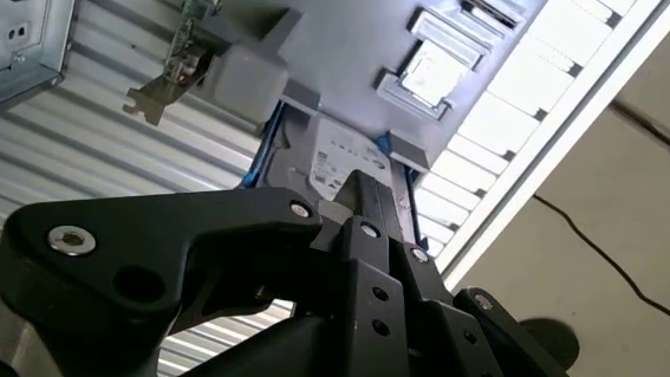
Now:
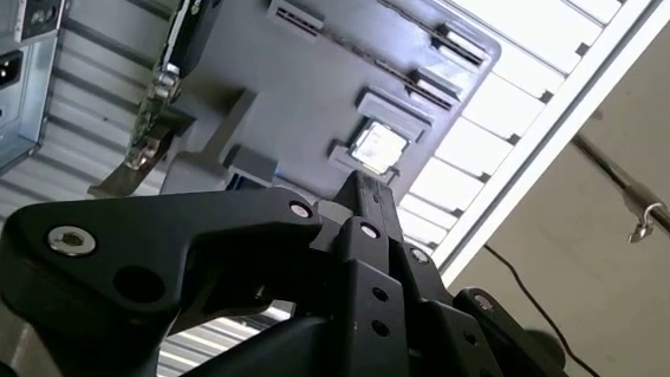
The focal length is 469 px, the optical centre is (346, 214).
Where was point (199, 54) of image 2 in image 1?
out of view
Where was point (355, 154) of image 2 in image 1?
[405, 83]
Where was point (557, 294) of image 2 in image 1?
[573, 282]
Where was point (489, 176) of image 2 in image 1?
[546, 114]
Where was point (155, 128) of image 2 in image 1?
[192, 47]
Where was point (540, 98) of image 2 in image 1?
[607, 22]
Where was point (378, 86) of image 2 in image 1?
[434, 6]
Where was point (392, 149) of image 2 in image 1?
[447, 77]
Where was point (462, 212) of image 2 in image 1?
[514, 154]
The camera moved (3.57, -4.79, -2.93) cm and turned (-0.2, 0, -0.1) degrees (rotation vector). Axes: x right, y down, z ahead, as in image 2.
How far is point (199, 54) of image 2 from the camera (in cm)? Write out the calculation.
Same point in image 1: out of view, so can't triangulate
Depth ≈ 30.1 cm
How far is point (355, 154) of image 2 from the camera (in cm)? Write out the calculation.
Same point in image 1: (405, 83)
Lens distortion: small
With the camera's turn undone = (405, 83) rotated by (0.2, 0, 0.1) degrees = (405, 81)
Shift in y = 81 - 154 = -73 px
Pixels from centre = 81 - 214 = -133 px
Depth = (focal length · move down - pixels from centre · move ahead) / shift = (469 · (-4.79) - (-133) · (-2.93)) / (-73) = (-2246.51 - 389.69) / (-73) = -2636.2 / (-73) = 36.1 cm
